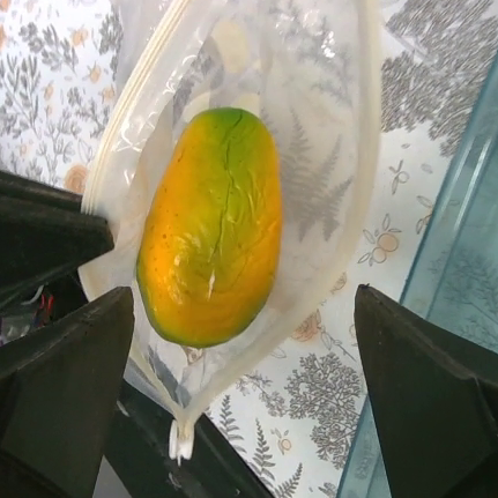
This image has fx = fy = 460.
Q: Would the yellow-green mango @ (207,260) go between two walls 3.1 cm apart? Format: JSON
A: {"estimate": false}
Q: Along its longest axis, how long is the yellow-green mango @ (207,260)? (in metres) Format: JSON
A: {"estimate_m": 0.105}
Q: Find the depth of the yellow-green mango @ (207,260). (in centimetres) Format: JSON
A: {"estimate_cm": 17.2}
